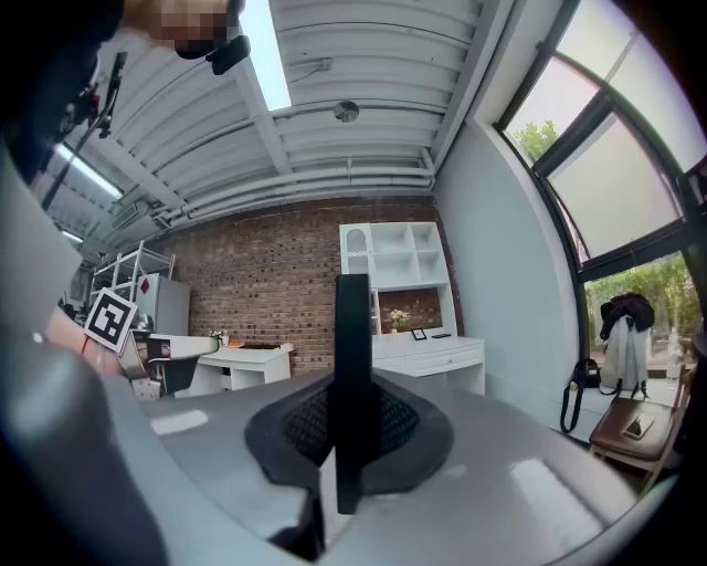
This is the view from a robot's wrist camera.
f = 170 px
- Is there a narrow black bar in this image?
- Yes
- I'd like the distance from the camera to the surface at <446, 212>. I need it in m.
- Around 1.77 m.
